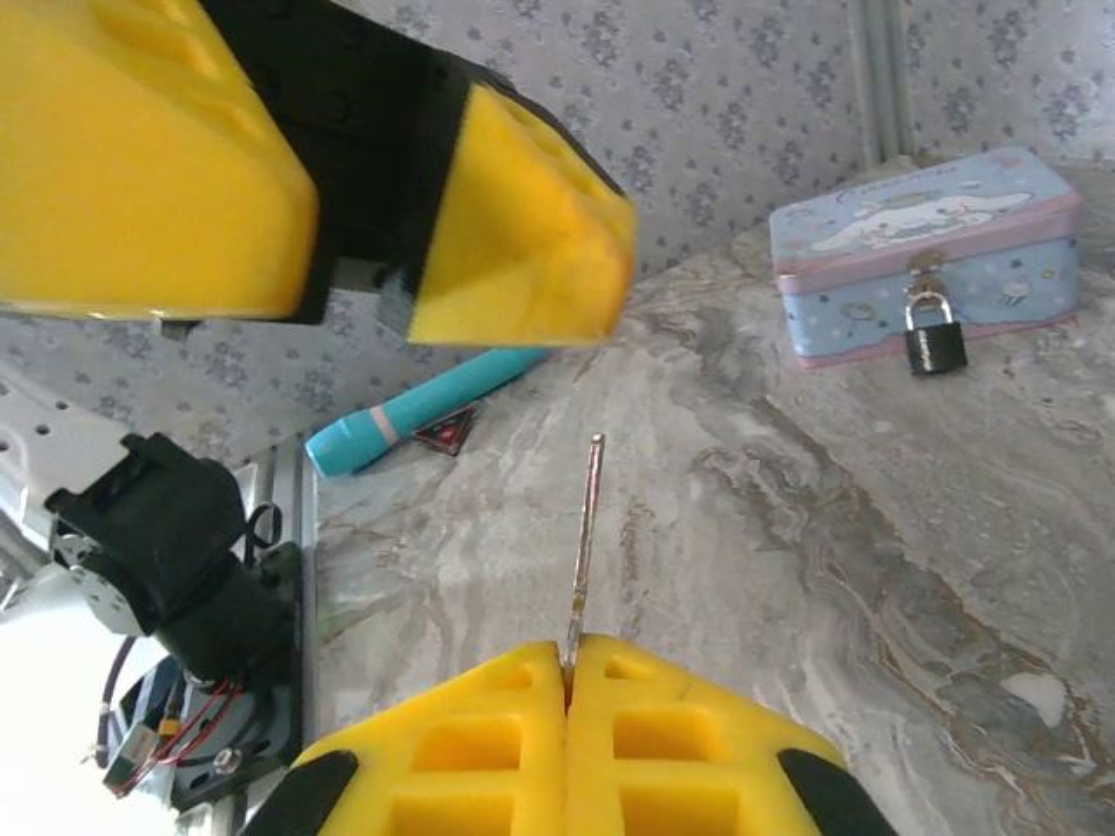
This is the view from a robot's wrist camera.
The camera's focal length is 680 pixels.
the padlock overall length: 4.9 centimeters
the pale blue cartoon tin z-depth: 39.1 centimeters
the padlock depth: 41.5 centimeters
